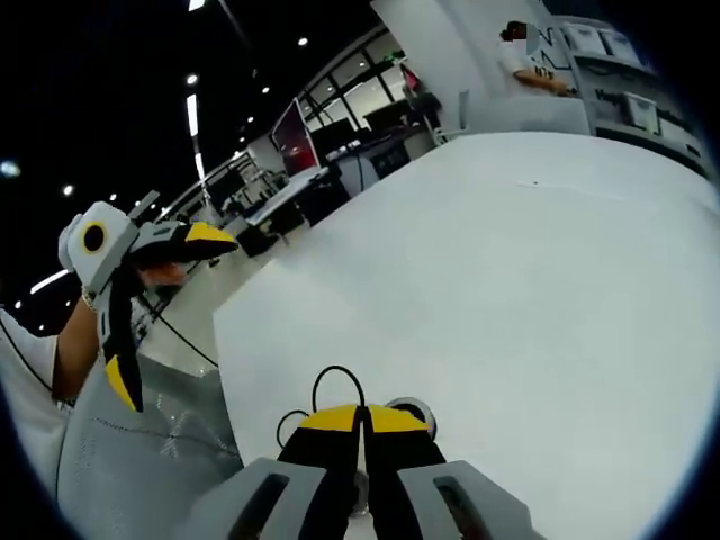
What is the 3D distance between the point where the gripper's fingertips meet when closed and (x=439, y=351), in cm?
9.0

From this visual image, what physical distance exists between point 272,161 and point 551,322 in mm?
4632

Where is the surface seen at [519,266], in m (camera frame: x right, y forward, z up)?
(0.165, 0.212, 0.021)

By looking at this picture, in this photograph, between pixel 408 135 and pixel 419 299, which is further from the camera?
pixel 408 135

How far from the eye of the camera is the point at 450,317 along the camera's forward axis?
0.690ft

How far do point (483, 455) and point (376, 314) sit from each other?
0.179 meters

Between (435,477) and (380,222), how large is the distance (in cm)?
42.7

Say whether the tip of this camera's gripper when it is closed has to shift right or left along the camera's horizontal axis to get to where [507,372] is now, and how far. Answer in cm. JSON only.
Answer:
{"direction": "right", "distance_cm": 10.5}

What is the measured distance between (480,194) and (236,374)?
48.5 cm

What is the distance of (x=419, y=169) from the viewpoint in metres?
0.615

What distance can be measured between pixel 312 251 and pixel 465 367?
1.263 feet

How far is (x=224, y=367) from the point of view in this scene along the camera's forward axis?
31.3cm

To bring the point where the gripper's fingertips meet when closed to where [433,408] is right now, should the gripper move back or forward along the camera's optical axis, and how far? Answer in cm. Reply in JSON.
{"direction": "forward", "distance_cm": 3.0}

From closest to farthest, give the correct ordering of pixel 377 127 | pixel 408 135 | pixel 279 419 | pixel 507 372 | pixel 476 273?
pixel 507 372
pixel 279 419
pixel 476 273
pixel 408 135
pixel 377 127

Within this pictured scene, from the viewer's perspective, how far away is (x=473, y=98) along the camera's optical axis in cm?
122.9

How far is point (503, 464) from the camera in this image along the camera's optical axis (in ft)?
0.327

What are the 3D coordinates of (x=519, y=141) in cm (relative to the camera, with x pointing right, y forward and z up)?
(48.0, 51.1, 44.4)

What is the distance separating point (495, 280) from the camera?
0.215m

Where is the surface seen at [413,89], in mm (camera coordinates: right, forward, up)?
(467, 1603, 1812)

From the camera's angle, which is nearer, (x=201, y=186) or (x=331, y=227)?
(x=331, y=227)

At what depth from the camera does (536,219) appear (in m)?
0.247

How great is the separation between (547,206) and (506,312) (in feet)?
0.681

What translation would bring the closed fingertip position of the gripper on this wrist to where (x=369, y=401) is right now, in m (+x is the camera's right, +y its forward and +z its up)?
(0.002, 0.058, -0.035)

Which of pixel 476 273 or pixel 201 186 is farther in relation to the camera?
pixel 201 186

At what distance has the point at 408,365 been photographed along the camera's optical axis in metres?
0.194

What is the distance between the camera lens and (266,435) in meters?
0.193

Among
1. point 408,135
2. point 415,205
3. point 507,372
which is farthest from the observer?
point 408,135
